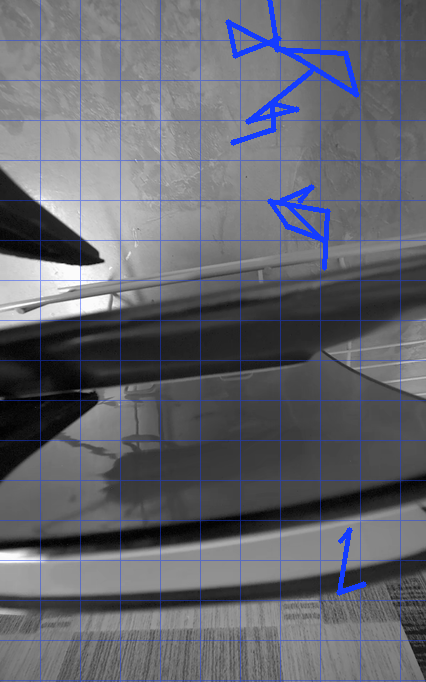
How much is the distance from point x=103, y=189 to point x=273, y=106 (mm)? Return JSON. {"value_mm": 149}
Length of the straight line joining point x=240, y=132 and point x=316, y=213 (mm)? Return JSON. {"value_mm": 90}
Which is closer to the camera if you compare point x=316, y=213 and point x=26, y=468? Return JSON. {"value": "point x=26, y=468"}
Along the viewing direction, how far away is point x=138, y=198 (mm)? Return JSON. {"value_mm": 218}
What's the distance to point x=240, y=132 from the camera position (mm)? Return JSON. {"value_mm": 194}
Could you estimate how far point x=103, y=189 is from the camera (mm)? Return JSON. {"value_mm": 214}
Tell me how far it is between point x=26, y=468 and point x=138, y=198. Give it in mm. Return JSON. {"value_mm": 213}
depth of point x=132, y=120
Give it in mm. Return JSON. {"value_mm": 192}
